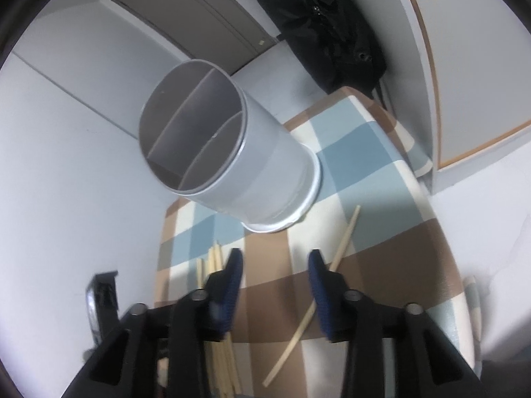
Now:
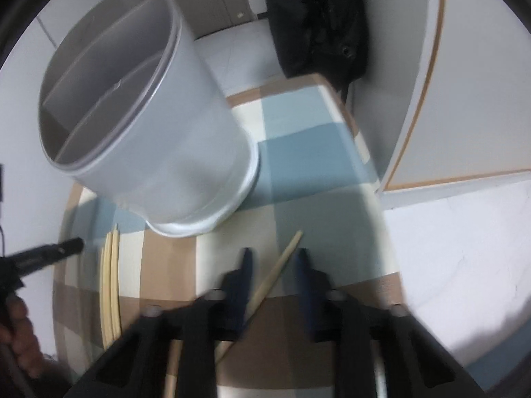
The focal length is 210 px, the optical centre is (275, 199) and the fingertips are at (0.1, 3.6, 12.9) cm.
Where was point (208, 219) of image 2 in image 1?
[293, 213]
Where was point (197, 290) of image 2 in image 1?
[293, 268]
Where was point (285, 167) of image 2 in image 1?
[341, 165]
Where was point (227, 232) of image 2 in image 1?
[308, 220]
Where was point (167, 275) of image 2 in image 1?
[268, 263]
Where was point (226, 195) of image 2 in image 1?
[302, 193]
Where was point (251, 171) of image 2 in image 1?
[316, 174]
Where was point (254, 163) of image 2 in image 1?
[317, 168]
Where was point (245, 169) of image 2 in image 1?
[312, 173]
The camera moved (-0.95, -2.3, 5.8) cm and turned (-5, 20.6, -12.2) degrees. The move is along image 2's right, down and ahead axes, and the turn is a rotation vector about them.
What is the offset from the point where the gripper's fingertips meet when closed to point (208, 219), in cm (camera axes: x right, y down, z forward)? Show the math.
In image 1: (293, 213)
Lens distortion: small
Corrected for the turn = (293, 213) rotated by (5, -20.6, 12.2) degrees = (215, 190)
Shift in y = 190 - 219 = -29 px
Pixels from centre = 190 - 199 = -9 px
Depth = (focal length · move down - pixels from centre · move ahead) / shift = (210 · (-2.3) - (-9) · 5.8) / (-29) = (-483 - (-52.2)) / (-29) = -430.8 / (-29) = 14.9 cm
Right of the camera ≈ -5.0 cm
Down from the camera ≈ 1.5 cm
Offset = (right, down, depth) - fingertips = (-5.0, 1.5, 14.9) - (0.1, 3.6, 12.9) = (-5.1, -2.1, 2.0) cm
Between the fingers? no
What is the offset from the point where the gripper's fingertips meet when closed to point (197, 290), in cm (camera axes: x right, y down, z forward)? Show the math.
In image 1: (293, 268)
Lens distortion: too large to triangulate
Depth by eye ≈ 13.7 cm
Right of the camera ≈ -5.8 cm
Down from the camera ≈ 6.7 cm
Offset = (right, down, depth) - fingertips = (-5.8, 6.7, 13.7) - (0.1, 3.6, 12.9) = (-5.9, 3.1, 0.8) cm
Between the fingers? no
